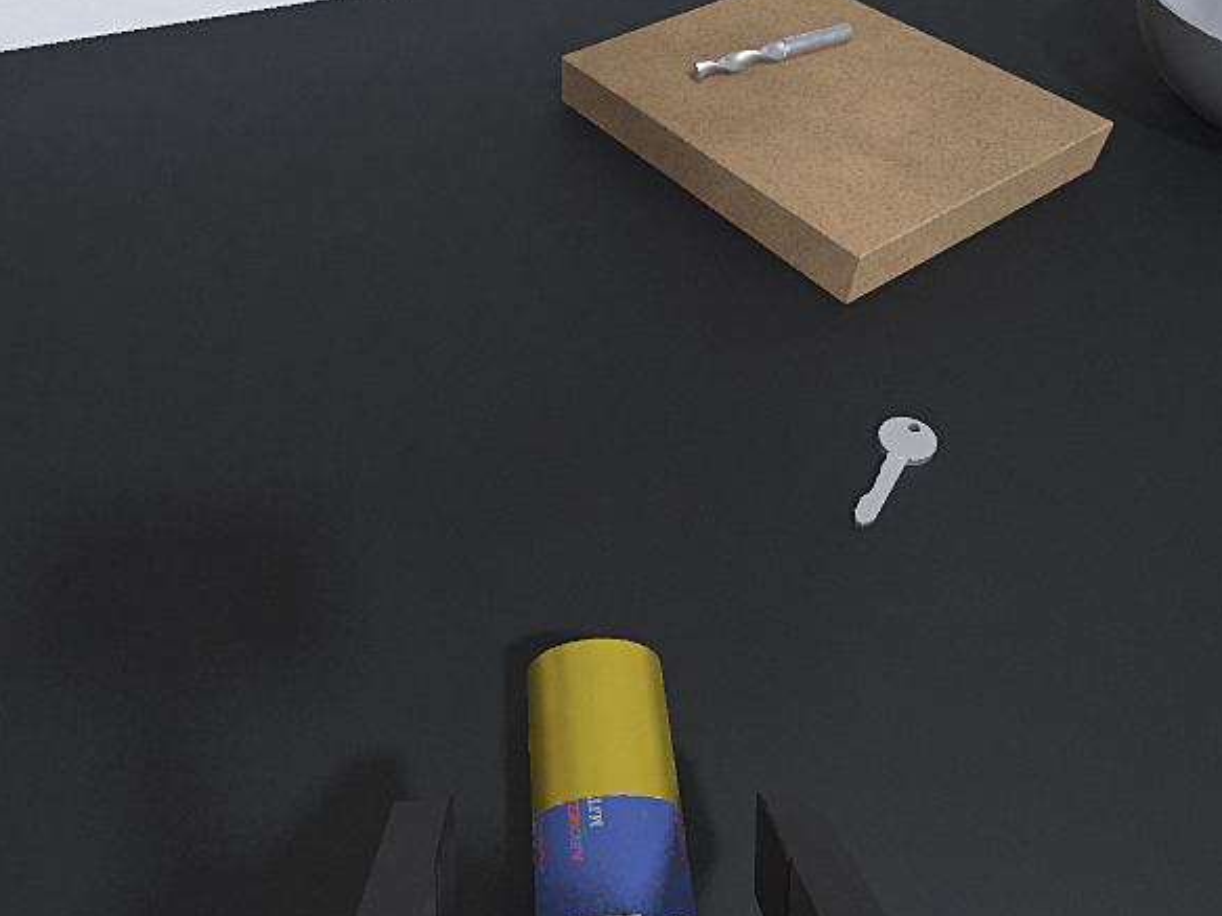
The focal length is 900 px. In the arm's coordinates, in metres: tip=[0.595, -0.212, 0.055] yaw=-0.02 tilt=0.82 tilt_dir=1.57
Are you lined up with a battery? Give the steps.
Battery: pixel (606, 805)
Where the gripper would land if it went straight down: (604, 857)
Error right in the picture ≈ 0.001 m
Error up in the picture ≈ 0.010 m
Picture right, in the arm's axes = (cos(yaw), sin(yaw)) = (cos(-0.02), sin(-0.02)) = (1.000, -0.020)
Picture up, in the arm's axes = (-sin(yaw), cos(yaw)) = (0.020, 1.000)
Move = error right × picture right + error up × picture up = 0.001 × (1.000, -0.020) + 0.010 × (0.020, 1.000) = (0.001, 0.010) m
Target = tip + move = (0.595, -0.212) + (0.001, 0.010) = (0.596, -0.202) m
Distance to move = √(0.001² + 0.010²) = 0.010 m
Lined up (within 0.02 m)? 0.010 < 0.02, so yes
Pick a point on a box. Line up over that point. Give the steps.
Box: pixel (833, 131)
Where the gripper would land if it went straight down: (604, 857)
Error right in the picture ≈ 0.106 m
Error up in the picture ≈ 0.282 m
Picture right, in the arm's axes = (cos(yaw), sin(yaw)) = (cos(-0.02), sin(-0.02)) = (1.000, -0.020)
Picture up, in the arm's axes = (-sin(yaw), cos(yaw)) = (0.020, 1.000)
Move = error right × picture right + error up × picture up = 0.106 × (1.000, -0.020) + 0.282 × (0.020, 1.000) = (0.112, 0.280) m
Target = tip + move = (0.595, -0.212) + (0.112, 0.280) = (0.707, 0.068) m
Distance to move = √(0.112² + 0.280²) = 0.302 m
Lined up already (within 0.02 m)? 0.302 ≥ 0.02, so no
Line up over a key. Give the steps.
Key: pixel (898, 455)
Where the gripper would land if it went straight down: (604, 857)
Error right in the picture ≈ 0.098 m
Error up in the picture ≈ 0.126 m
Picture right, in the arm's axes = (cos(yaw), sin(yaw)) = (cos(-0.02), sin(-0.02)) = (1.000, -0.020)
Picture up, in the arm's axes = (-sin(yaw), cos(yaw)) = (0.020, 1.000)
Move = error right × picture right + error up × picture up = 0.098 × (1.000, -0.020) + 0.126 × (0.020, 1.000) = (0.101, 0.124) m
Target = tip + move = (0.595, -0.212) + (0.101, 0.124) = (0.696, -0.088) m
Distance to move = √(0.101² + 0.124²) = 0.160 m
Lined up already (within 0.02 m)? 0.160 ≥ 0.02, so no
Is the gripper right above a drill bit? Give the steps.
Drill bit: pixel (776, 51)
Where the gripper would land if it went straight down: (604, 857)
Error right in the picture ≈ 0.091 m
Error up in the picture ≈ 0.339 m
Picture right, in the arm's axes = (cos(yaw), sin(yaw)) = (cos(-0.02), sin(-0.02)) = (1.000, -0.020)
Picture up, in the arm's axes = (-sin(yaw), cos(yaw)) = (0.020, 1.000)
Move = error right × picture right + error up × picture up = 0.091 × (1.000, -0.020) + 0.339 × (0.020, 1.000) = (0.098, 0.337) m
Target = tip + move = (0.595, -0.212) + (0.098, 0.337) = (0.693, 0.125) m
Distance to move = √(0.098² + 0.337²) = 0.351 m
Lined up (within 0.02 m)? 0.351 ≥ 0.02, so no
